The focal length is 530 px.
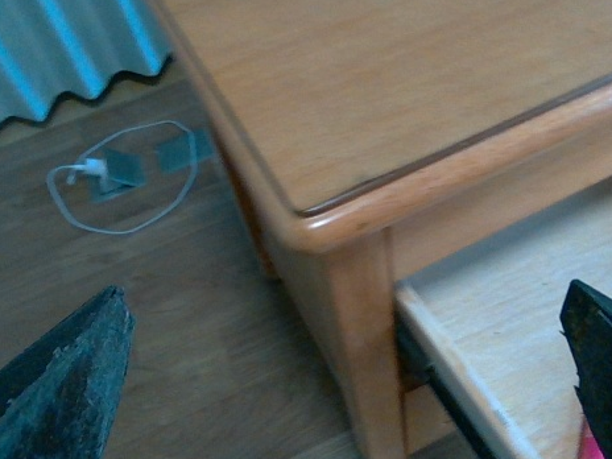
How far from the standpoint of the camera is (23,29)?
118.8 centimetres

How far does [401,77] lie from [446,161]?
0.076m

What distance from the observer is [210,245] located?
0.953 m

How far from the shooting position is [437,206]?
285mm

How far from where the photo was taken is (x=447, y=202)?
286 millimetres

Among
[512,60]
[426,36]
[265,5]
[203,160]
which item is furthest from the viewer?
[203,160]

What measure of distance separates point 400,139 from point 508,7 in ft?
0.486

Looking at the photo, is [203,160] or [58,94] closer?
[203,160]

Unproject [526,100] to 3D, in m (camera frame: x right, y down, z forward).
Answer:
(0.112, -0.065, 0.267)

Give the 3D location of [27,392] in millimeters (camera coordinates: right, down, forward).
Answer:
(-37, 21, 69)

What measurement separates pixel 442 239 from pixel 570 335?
212mm

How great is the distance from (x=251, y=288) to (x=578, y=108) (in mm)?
674

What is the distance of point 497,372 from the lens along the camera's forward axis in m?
0.384

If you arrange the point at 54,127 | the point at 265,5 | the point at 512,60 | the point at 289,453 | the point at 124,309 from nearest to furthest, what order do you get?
the point at 124,309 < the point at 512,60 < the point at 265,5 < the point at 289,453 < the point at 54,127

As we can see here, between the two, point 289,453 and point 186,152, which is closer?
point 289,453

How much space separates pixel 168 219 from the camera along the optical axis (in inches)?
39.96

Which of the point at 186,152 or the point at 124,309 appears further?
the point at 186,152

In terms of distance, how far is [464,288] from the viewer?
0.431m

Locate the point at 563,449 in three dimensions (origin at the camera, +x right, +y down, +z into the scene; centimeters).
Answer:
(16.4, 13.9, 34.5)

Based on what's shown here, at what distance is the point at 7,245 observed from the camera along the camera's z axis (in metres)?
1.039

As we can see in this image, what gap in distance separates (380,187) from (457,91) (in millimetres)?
80

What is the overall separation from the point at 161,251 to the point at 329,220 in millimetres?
774

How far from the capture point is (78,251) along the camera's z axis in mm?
996
